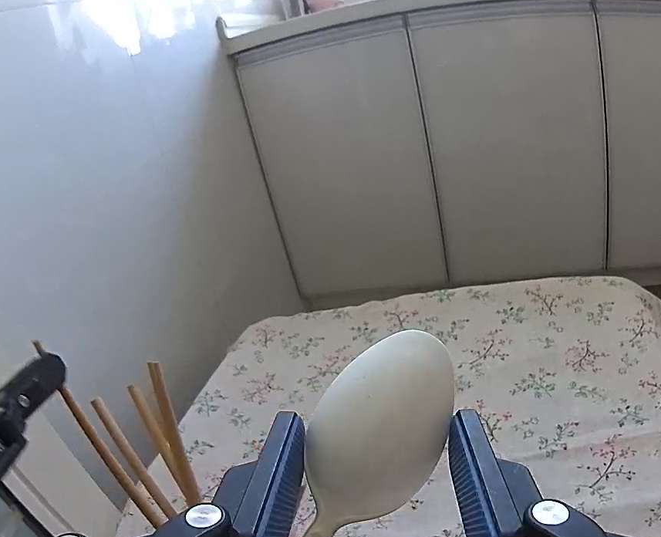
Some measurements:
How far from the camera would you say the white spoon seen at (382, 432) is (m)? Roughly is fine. approx. 0.11 m
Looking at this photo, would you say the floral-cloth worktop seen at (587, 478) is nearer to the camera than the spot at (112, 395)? yep
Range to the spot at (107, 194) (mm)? approx. 648 mm
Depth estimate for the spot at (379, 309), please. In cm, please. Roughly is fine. approx. 68 cm
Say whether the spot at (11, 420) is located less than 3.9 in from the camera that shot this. nope
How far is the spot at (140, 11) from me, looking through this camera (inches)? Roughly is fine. approx. 28 in
